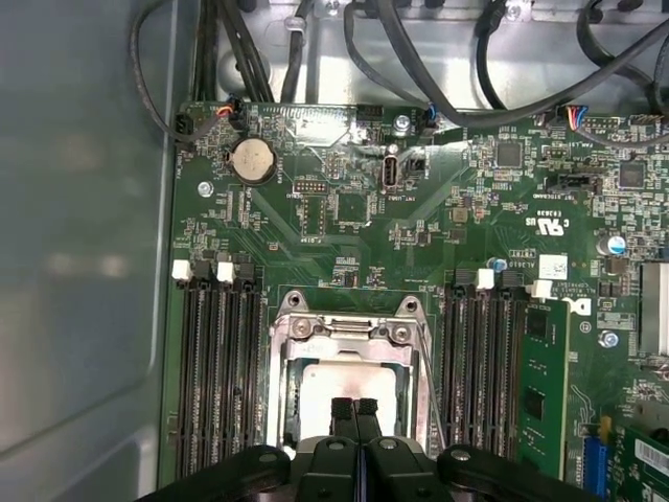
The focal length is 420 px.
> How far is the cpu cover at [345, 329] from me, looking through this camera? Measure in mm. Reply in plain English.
193 mm, roughly.
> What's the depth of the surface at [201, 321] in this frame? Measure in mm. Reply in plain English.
Around 199 mm.
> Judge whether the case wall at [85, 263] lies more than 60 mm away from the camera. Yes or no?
Yes
